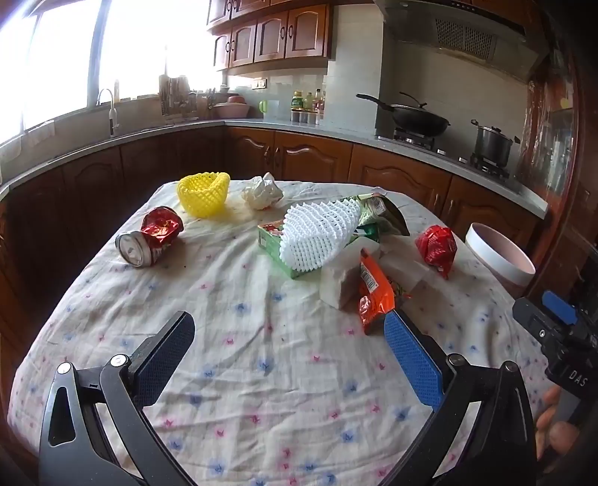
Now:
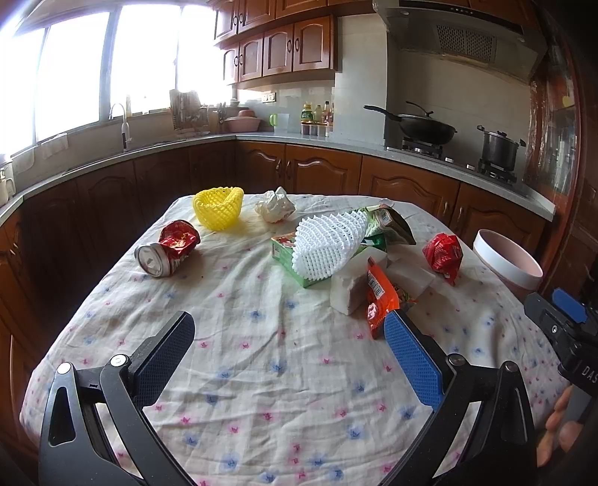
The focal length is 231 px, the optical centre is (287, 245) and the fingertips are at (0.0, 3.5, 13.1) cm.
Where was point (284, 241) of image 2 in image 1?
[271, 229]
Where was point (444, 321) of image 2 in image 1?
[439, 317]
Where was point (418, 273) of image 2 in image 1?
[412, 265]
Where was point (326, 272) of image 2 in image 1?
[315, 263]
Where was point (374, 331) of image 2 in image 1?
[366, 326]
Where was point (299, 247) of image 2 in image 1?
[287, 236]
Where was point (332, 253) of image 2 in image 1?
[322, 243]
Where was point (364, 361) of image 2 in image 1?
[356, 359]
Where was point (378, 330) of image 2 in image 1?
[371, 326]
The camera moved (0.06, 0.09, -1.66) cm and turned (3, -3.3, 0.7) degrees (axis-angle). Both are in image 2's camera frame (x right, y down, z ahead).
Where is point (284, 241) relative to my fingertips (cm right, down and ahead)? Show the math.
In image 1: (271, 229)
Lens distortion: small
Without the rotation = (271, 229) rotated by (-3, 3.3, -0.7) degrees = (284, 241)
Parallax in x = 284 - 284 = 0 px, too small to triangulate
Depth ≈ 32.4 cm
Right of the camera = (x - centre x) * depth / focal length = (284 - 287) * 32.4 / 231 = -0.4 cm
Down from the camera = (y - centre y) * depth / focal length = (241 - 245) * 32.4 / 231 = -0.6 cm
From the fingertips = (right, down, depth) - fingertips = (-0.4, -0.6, 32.4) - (0.0, 3.5, 13.1) = (-0.4, -4.1, 19.3) cm
Between the fingers? no
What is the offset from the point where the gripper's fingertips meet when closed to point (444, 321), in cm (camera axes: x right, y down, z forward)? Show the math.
In image 1: (439, 317)
Lens distortion: too large to triangulate
Depth ≈ 22.4 cm
Right of the camera ≈ 19.3 cm
Down from the camera ≈ 9.3 cm
From the fingertips = (right, down, depth) - fingertips = (19.3, 9.3, 22.4) - (0.0, 3.5, 13.1) = (19.3, 5.8, 9.3) cm
Between the fingers? no
